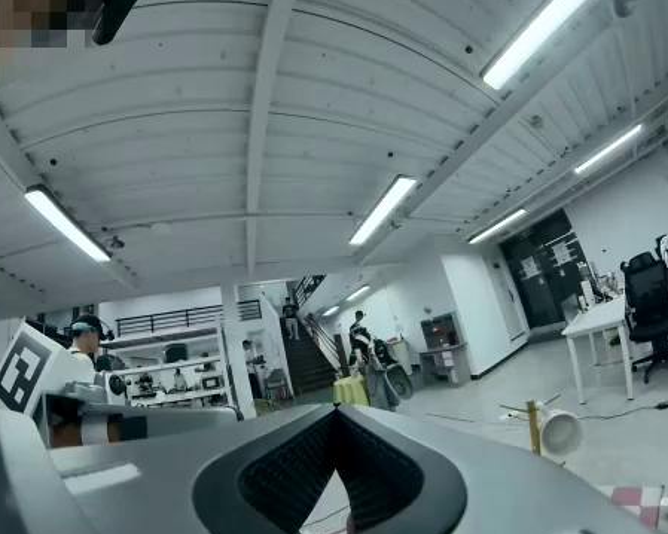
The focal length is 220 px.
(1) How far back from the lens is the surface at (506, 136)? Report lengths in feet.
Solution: 6.7 ft
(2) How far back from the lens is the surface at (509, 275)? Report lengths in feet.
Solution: 15.1 ft
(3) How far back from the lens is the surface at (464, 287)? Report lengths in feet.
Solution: 12.8 ft
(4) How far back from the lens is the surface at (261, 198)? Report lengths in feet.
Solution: 7.6 ft
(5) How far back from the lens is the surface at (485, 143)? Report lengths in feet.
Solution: 6.1 ft
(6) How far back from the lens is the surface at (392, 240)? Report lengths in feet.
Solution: 13.0 ft
